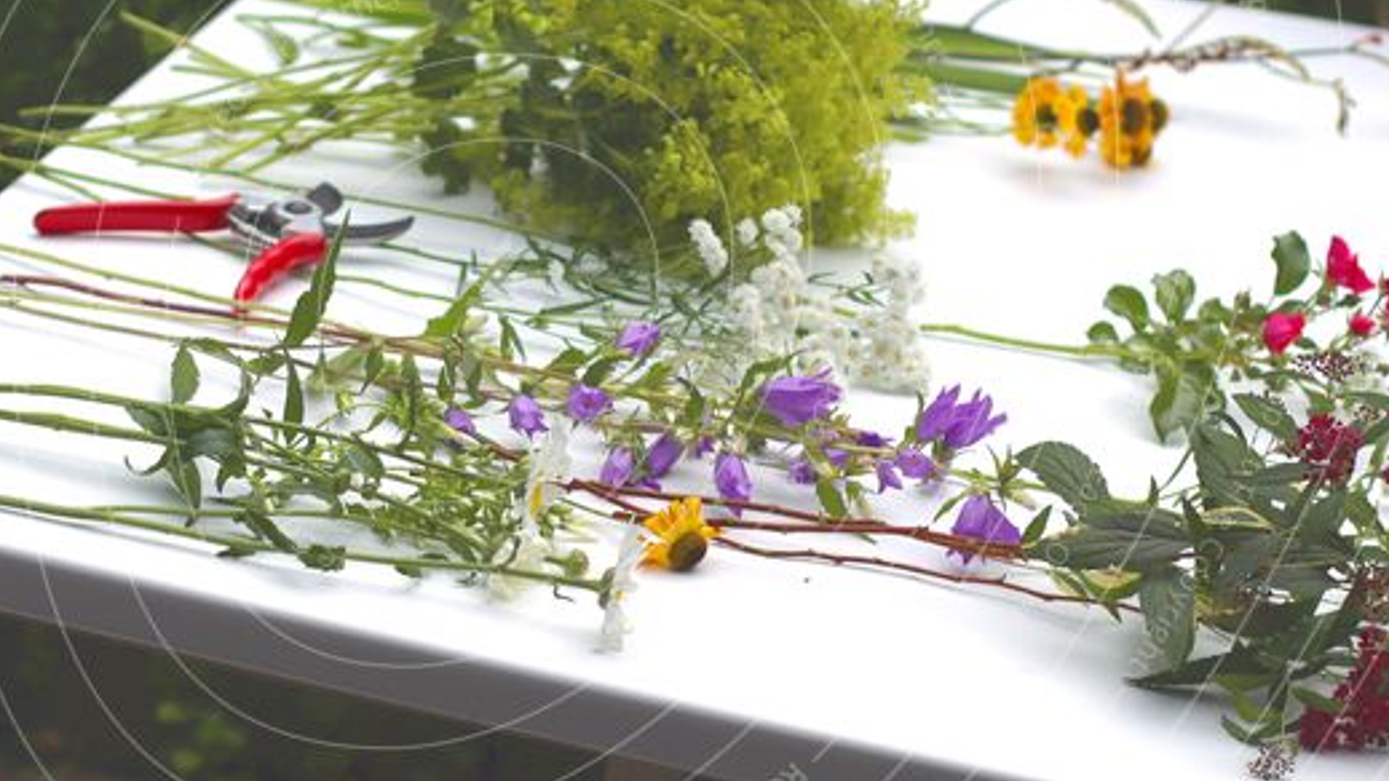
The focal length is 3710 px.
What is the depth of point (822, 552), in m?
1.725
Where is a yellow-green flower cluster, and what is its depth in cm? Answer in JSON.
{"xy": [697, 22], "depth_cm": 194.6}
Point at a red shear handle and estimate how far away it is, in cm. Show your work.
Position in the image: (137, 215)
Opposite edges: (36, 220), (231, 209)
Apparent span = √((231 - 36)² + (220 - 209)²) = 195 px
Real span ≈ 10.5 cm
Distance from the camera = focal length × real span / apparent span = 3710 × 10.5 / 195 = 199.8 cm
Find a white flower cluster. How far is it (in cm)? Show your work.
Position in the image: (812, 311)
Opposite edges: (689, 242), (924, 359)
Apparent span = √((924 - 689)² + (359 - 242)²) = 263 px
Real span ≈ 13.0 cm
Distance from the camera = focal length × real span / apparent span = 3710 × 13.0 / 263 = 183.4 cm
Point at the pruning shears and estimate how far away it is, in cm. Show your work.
Position in the image: (239, 217)
Opposite edges: (36, 215), (408, 228)
Apparent span = √((408 - 36)² + (228 - 215)²) = 372 px
Real span ≈ 19.9 cm
Distance from the camera = focal length × real span / apparent span = 3710 × 19.9 / 372 = 198.5 cm
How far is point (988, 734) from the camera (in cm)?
161.1
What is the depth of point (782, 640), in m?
1.665
